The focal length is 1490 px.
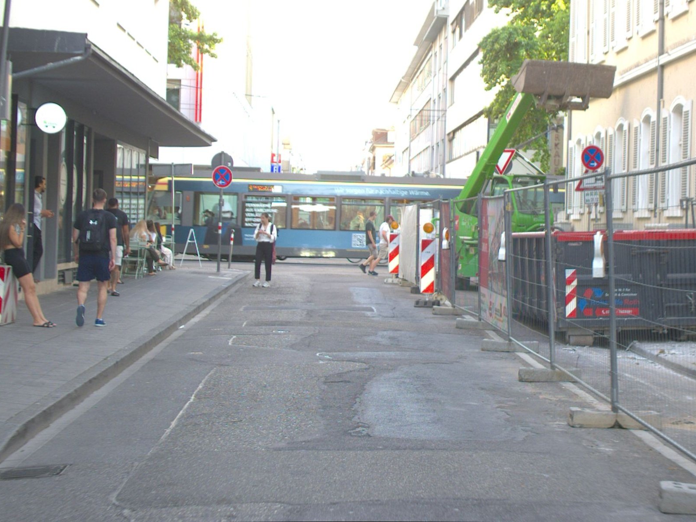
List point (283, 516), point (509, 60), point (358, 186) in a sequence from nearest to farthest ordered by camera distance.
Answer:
point (283, 516) → point (358, 186) → point (509, 60)

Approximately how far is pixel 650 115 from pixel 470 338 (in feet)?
47.0

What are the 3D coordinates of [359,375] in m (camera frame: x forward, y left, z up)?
(14.92, -0.12, -1.14)

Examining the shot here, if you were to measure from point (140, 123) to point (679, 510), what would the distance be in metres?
28.0

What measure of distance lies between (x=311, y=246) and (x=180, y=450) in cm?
4396

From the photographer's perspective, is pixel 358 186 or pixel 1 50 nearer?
pixel 1 50

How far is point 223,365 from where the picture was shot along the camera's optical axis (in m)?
16.3

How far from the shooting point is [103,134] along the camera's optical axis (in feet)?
99.8

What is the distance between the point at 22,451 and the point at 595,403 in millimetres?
5365

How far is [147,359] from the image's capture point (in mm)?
16963

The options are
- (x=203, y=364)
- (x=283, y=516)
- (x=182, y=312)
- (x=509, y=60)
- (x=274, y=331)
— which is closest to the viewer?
(x=283, y=516)

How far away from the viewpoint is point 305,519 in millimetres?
7836

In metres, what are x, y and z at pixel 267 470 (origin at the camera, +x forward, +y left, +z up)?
(9.35, 0.51, -1.31)

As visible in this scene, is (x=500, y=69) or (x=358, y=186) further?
(x=500, y=69)

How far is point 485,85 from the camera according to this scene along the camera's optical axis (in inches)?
2805

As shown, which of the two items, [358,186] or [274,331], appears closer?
[274,331]

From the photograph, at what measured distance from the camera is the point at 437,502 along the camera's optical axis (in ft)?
27.1

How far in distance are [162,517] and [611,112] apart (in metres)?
31.0

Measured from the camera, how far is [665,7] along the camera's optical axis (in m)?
32.2

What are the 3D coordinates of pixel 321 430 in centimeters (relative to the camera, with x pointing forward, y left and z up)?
(1120, 20, -126)

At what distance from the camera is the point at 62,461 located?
10004mm

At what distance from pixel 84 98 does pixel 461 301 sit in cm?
815

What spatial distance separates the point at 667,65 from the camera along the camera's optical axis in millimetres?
30876
